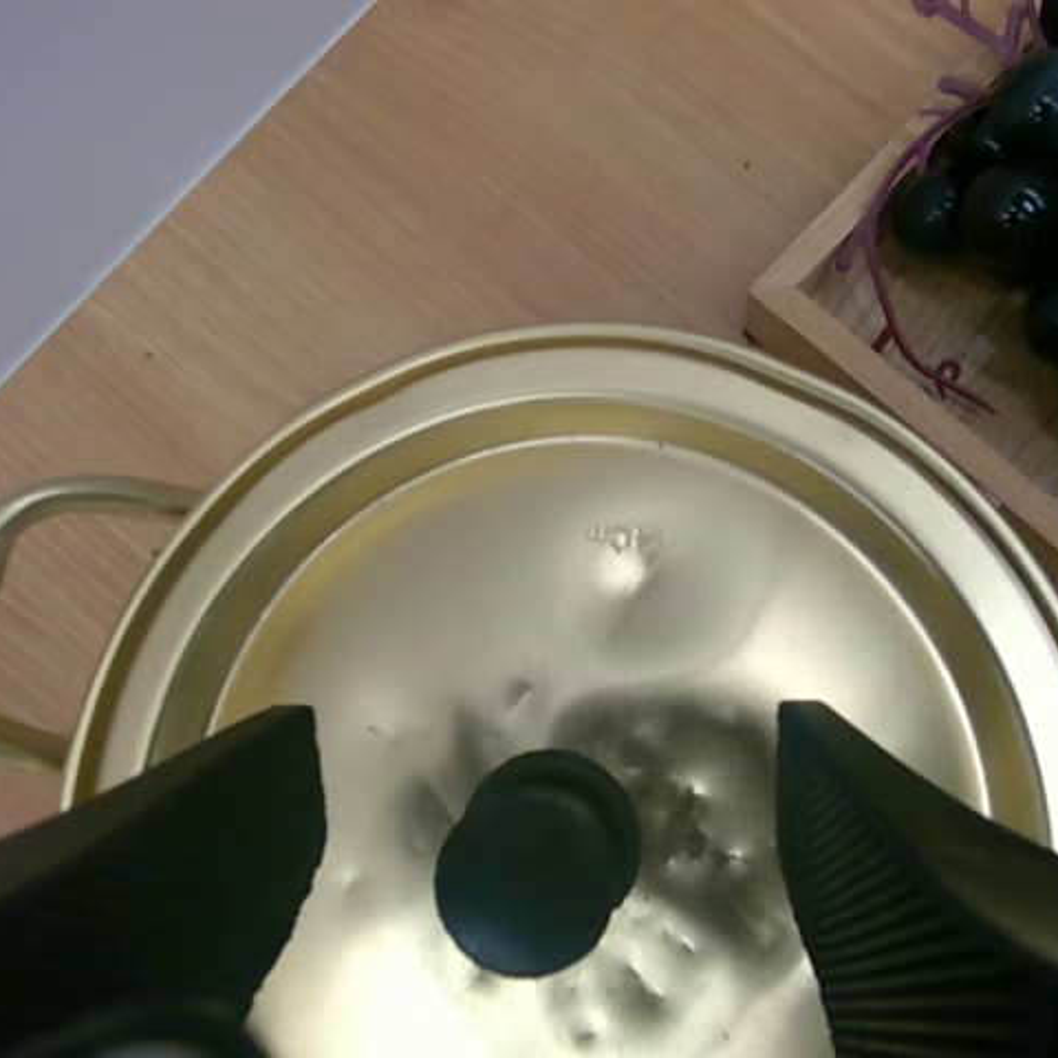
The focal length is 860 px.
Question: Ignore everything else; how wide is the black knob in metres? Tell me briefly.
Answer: About 0.023 metres across.

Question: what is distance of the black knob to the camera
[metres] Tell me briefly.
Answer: Maybe 0.111 metres.

